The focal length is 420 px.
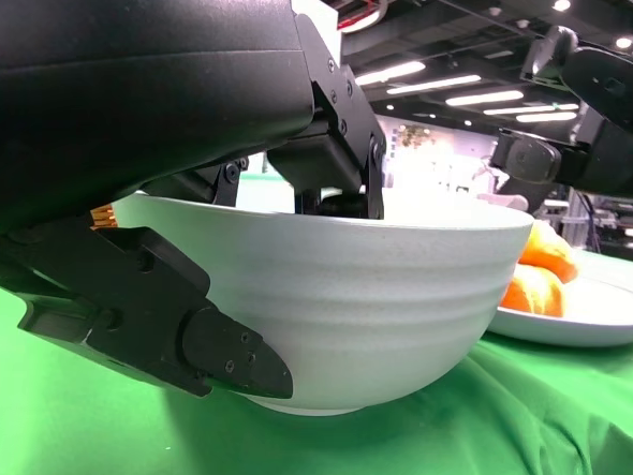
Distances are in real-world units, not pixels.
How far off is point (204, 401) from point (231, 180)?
0.099 meters

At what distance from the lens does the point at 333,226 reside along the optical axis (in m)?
0.131

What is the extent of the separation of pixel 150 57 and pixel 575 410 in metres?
0.233

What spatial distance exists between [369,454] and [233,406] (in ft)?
0.206

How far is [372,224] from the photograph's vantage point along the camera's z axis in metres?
0.132

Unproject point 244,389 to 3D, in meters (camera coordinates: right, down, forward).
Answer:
(-0.022, 0.046, 0.126)

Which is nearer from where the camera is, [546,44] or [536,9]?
[546,44]

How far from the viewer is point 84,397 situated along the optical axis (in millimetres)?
183

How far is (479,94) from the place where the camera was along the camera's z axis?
526.8 centimetres

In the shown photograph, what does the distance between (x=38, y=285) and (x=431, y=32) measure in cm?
545.2

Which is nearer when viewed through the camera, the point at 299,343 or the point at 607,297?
the point at 299,343

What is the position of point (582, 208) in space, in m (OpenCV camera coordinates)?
(1.537, -0.168, 2.387)

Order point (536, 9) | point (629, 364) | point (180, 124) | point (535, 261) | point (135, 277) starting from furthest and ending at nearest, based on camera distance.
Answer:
1. point (536, 9)
2. point (535, 261)
3. point (629, 364)
4. point (135, 277)
5. point (180, 124)

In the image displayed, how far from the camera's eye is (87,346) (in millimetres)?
85

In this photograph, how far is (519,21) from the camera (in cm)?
448.0

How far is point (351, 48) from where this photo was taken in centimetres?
514.6

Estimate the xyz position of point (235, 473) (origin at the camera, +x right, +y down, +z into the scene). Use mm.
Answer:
(-29, 84, 147)

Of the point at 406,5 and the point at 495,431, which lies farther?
the point at 406,5

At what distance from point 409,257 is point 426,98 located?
5735mm

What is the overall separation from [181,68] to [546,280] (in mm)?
318

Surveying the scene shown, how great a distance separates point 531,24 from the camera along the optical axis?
4479mm

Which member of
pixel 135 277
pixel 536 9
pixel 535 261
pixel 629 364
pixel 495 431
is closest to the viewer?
pixel 135 277

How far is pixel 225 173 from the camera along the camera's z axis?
0.169 m
